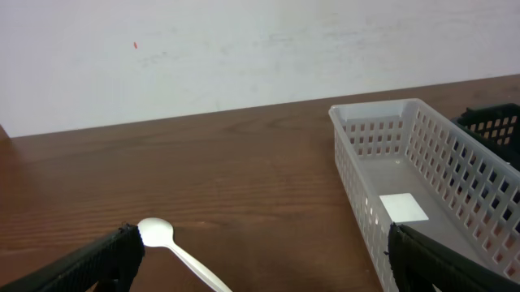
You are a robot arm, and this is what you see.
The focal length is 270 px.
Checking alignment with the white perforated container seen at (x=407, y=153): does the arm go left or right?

Right

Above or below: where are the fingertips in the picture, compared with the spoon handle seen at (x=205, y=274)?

Above

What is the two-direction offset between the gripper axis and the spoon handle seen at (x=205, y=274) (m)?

0.057 m left, 0.160 m down

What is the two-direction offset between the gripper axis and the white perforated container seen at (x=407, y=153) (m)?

0.215 m right, 0.108 m down

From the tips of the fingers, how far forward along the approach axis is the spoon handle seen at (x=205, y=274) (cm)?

11.0 cm

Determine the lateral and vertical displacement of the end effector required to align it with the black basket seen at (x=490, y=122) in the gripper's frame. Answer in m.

0.289 m right, 0.046 m down

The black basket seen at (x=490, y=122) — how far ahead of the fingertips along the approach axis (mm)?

240 mm

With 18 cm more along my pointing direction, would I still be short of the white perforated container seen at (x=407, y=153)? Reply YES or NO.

YES

